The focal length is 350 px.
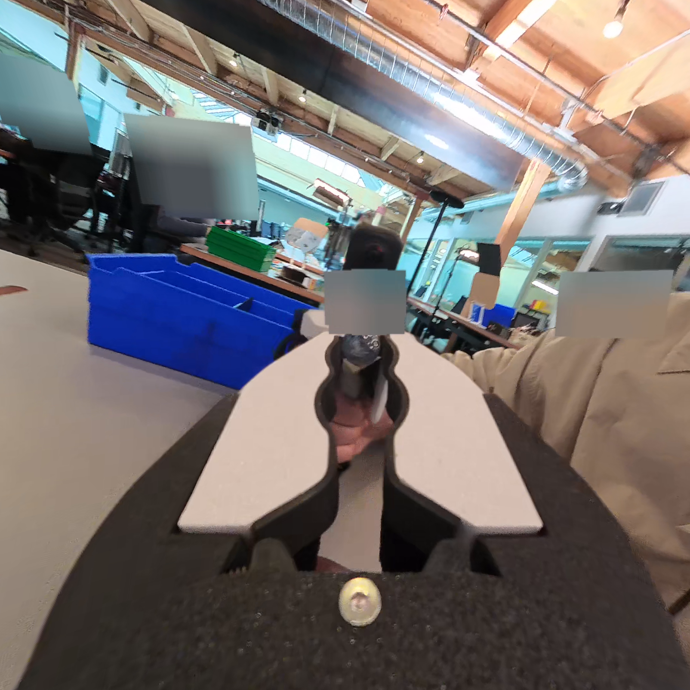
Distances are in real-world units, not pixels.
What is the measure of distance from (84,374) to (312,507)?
388mm

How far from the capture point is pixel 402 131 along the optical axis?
13.219ft

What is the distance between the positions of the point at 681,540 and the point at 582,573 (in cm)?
36.2

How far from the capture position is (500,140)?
363.5cm

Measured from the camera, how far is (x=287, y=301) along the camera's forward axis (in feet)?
2.023

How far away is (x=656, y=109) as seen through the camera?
3278 mm

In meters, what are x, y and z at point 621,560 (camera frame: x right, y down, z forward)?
(0.046, 0.036, 0.053)

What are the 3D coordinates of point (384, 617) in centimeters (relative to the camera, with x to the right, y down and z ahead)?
(0.6, 3.8, 4.6)

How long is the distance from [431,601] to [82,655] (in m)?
0.048

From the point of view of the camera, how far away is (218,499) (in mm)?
67

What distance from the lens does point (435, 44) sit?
3593 mm

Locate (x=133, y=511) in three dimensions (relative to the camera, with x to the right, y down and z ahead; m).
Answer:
(-0.039, 0.031, 0.066)

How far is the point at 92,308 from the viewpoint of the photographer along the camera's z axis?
41.1cm

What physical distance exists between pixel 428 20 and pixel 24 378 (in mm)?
4506

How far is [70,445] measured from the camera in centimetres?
26.9

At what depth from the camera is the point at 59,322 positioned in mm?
456

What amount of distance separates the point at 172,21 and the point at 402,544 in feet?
23.965

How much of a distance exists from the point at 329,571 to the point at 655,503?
0.300 meters
